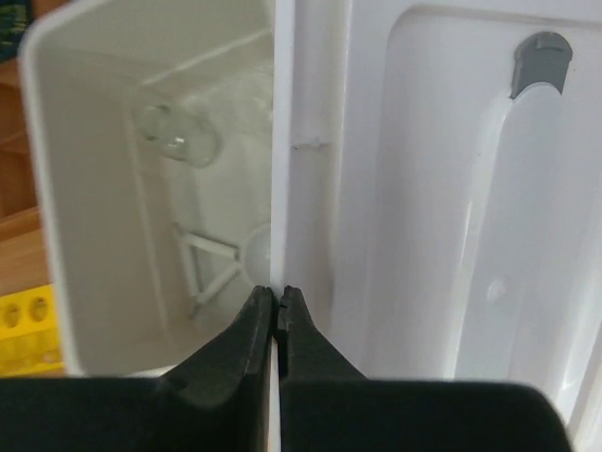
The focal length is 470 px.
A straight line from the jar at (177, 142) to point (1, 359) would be 32 centimeters long.
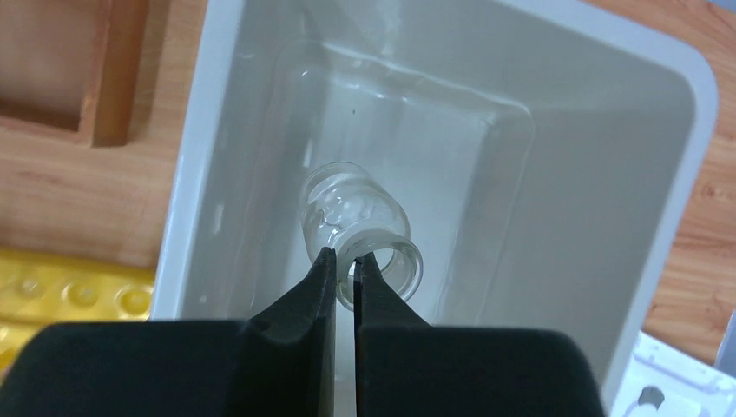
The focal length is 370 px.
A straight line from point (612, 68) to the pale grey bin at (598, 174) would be 6 centimeters long.
